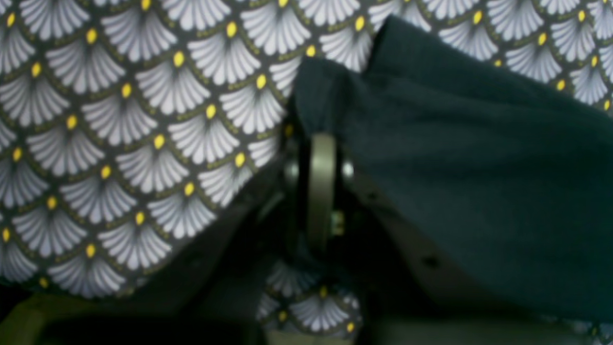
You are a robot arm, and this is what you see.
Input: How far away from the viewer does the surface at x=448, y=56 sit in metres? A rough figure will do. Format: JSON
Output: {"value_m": 0.14}
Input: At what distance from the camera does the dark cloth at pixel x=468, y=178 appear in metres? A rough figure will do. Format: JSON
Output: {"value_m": 0.14}
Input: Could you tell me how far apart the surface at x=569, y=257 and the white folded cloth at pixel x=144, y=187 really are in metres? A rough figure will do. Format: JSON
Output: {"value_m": null}
